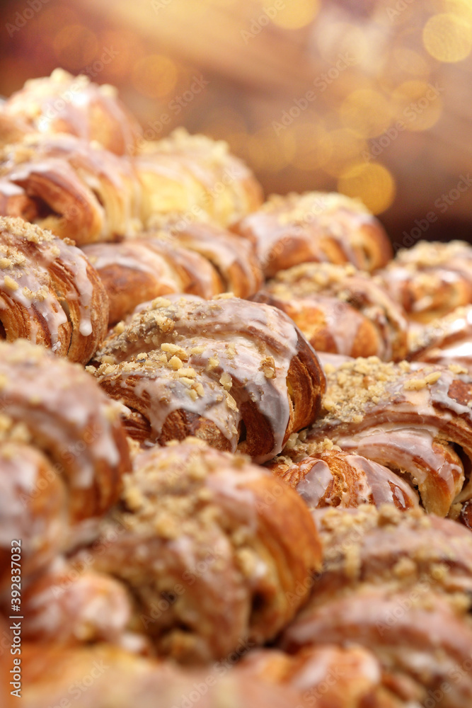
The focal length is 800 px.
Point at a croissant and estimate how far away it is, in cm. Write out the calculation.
Location: (209, 551)
Endpoints: (139, 453), (271, 638)
Apparent size = √((271 − 139)² + (638 − 453)²) = 227 px
Real size ≈ 9.5 cm
Distance = focal length × real size / apparent size = 800 × 9.5 / 227 = 33.5 cm
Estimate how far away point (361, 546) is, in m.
0.352
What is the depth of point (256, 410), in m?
0.402
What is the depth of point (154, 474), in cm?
34.8
